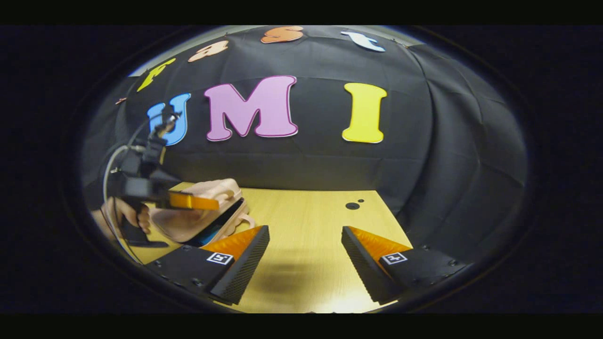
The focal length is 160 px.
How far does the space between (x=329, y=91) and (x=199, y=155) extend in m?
0.616

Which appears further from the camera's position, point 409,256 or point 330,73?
point 330,73

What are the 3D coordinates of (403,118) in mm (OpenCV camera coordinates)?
(427, -259, 479)

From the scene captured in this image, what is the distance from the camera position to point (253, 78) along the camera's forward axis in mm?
421

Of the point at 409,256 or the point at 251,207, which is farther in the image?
the point at 251,207

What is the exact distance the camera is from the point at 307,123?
50.3 cm

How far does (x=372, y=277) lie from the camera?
6.6cm

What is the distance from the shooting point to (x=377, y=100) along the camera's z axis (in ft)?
1.484

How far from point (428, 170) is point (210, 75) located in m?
1.114

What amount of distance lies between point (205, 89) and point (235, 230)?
630 mm

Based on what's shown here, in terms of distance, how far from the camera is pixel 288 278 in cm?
25.9

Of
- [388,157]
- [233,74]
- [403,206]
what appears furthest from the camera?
[403,206]

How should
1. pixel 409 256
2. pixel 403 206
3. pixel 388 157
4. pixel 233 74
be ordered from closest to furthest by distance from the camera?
pixel 409 256 < pixel 233 74 < pixel 388 157 < pixel 403 206

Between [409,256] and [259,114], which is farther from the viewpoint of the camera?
[259,114]

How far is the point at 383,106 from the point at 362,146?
21.0 cm

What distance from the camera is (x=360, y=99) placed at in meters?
0.455

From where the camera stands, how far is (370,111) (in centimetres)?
47.5

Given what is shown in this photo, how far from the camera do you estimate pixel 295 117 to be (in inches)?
19.43

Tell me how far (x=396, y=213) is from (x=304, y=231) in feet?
2.042

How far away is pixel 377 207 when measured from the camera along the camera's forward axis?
1.743 feet

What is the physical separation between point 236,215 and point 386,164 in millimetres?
626

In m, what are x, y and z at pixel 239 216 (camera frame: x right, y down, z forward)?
(-0.199, 0.158, 0.430)

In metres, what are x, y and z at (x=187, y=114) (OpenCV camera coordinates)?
(-0.504, -0.295, 0.460)
